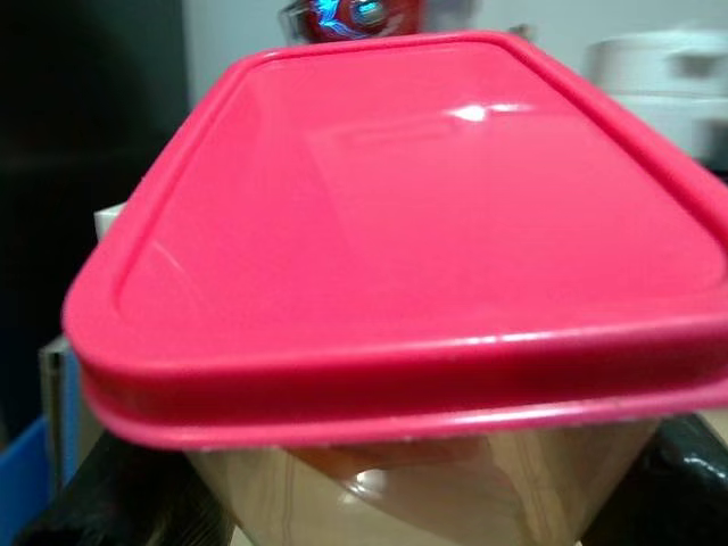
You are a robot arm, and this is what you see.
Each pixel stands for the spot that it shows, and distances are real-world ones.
distance pixel <185, 462> to pixel <588, 99>: 3.0 inches
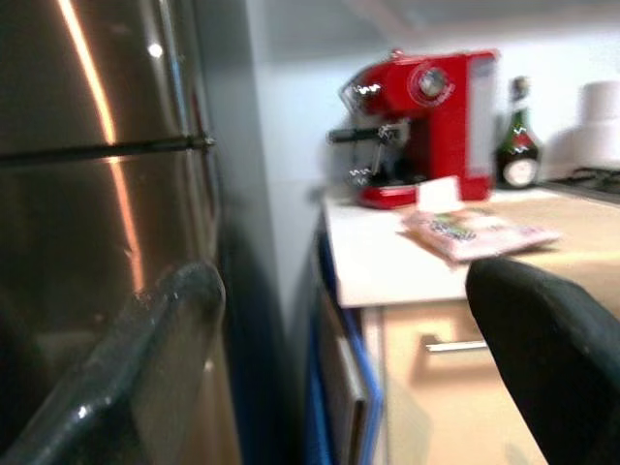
distance pixel <515, 116> to pixel <271, 180>: 22.4 inches
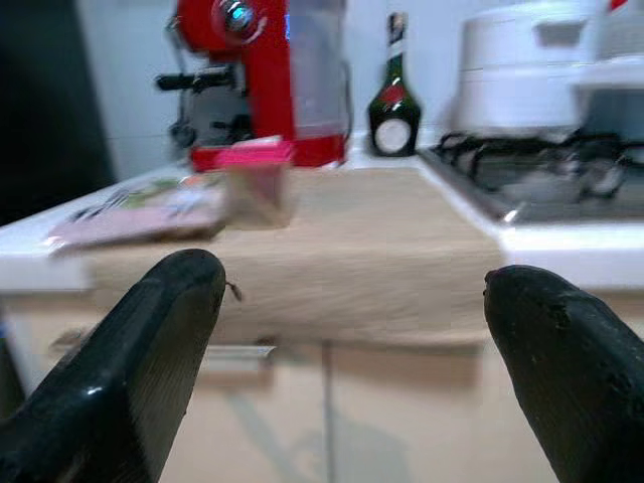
distance pixel <50, 269> to pixel <412, 452>: 15.3 inches
